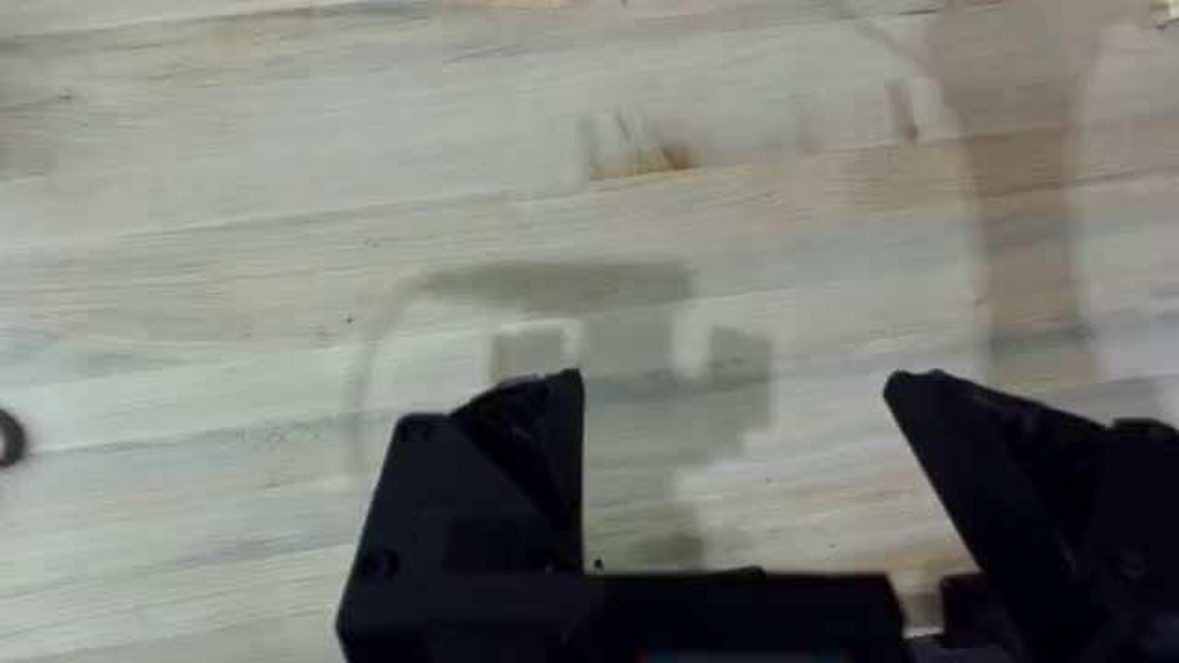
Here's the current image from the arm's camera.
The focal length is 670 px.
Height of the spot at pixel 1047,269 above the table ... 0.0cm.
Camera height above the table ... 47.2cm.
